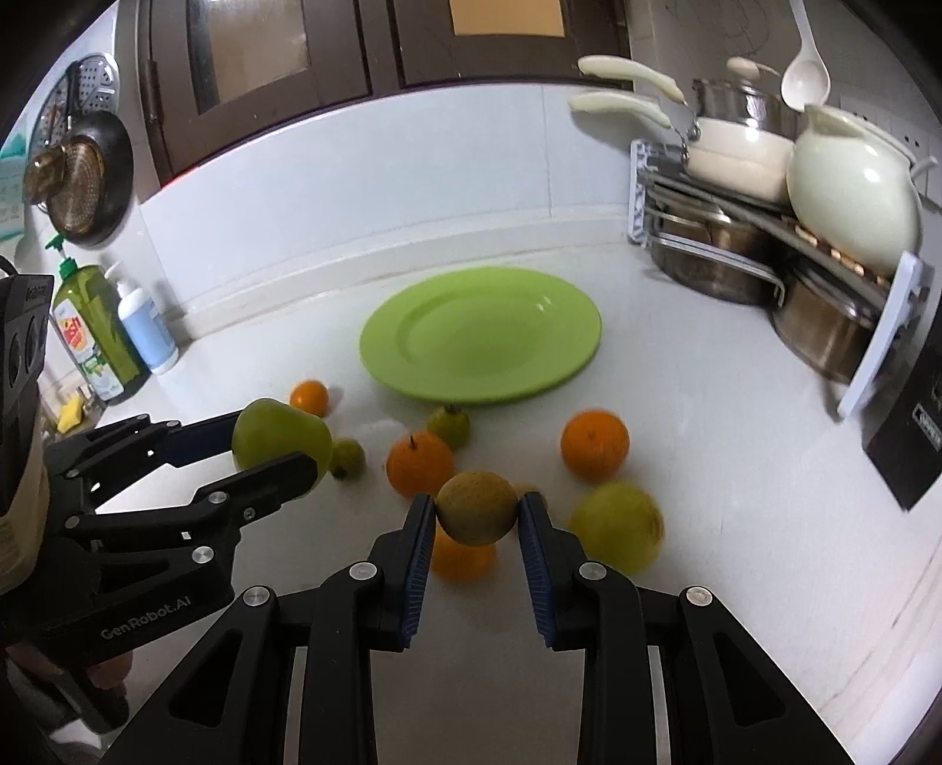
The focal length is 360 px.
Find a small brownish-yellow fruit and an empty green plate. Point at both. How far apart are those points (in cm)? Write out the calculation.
Small brownish-yellow fruit: pixel (477, 507), depth ≈ 11.3 cm
Empty green plate: pixel (480, 335), depth ≈ 32.8 cm
Gap in the image plane ≈ 9.6 cm
Depth gap = 32.8 - 11.3 = 21.5 cm
Total distance = sqrt(gap in the image plane^2 + depth gap^2) = sqrt(9.6^2 + 21.5^2) = 23.5 cm
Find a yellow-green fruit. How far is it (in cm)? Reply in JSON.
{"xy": [619, 526], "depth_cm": 14.5}
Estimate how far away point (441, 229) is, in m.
0.447
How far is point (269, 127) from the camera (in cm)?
33.7
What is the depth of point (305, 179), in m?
0.360
